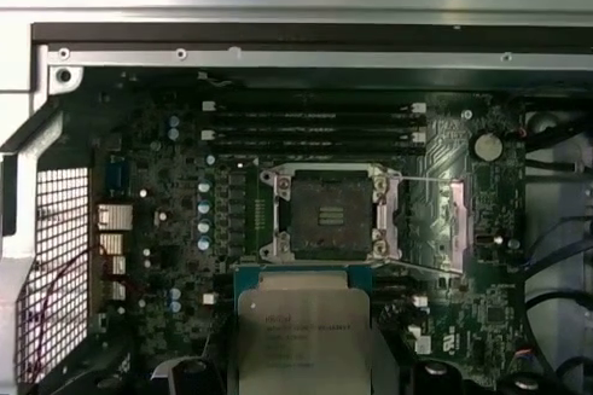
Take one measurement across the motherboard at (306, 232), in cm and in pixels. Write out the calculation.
Real size: about 30.0 cm
Opposite edges: (98, 225), (520, 240)
Size in pixels = sqrt((520 - 98)^2 + (240 - 225)^2) = 422 px
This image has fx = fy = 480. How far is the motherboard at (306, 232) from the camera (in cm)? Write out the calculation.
Distance = focal length * real size / size in pixels = 480 * 30.0 / 422 = 34.1 cm
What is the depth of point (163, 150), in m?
0.351
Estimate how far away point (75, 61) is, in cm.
20.2
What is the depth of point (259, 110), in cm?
34.9
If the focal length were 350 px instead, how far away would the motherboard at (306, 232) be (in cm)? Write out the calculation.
Distance = focal length * real size / size in pixels = 350 * 30.0 / 422 = 24.9 cm
